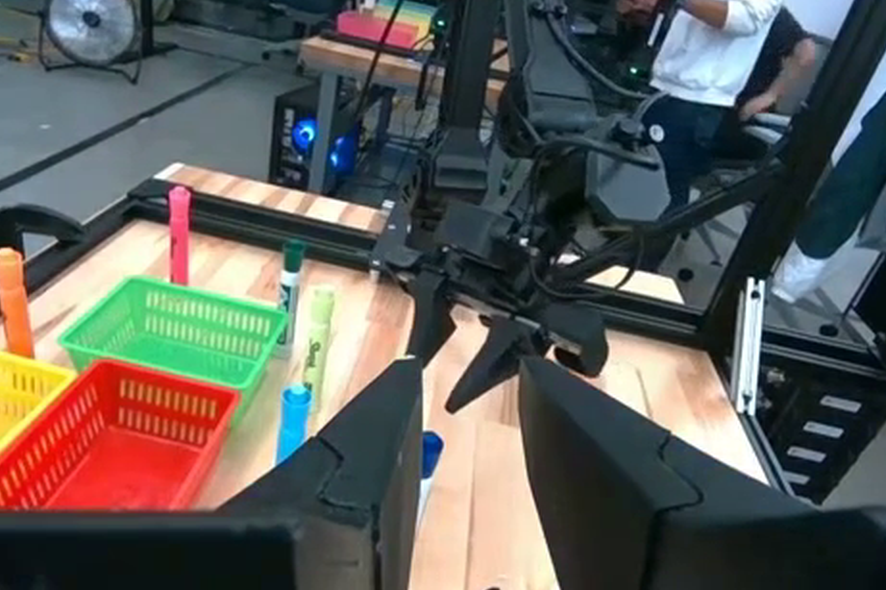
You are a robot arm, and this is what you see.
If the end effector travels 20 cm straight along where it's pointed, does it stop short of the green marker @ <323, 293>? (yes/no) yes
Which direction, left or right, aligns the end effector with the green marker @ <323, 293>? left
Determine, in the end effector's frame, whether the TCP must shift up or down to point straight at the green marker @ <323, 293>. down
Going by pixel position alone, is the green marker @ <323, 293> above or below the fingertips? above
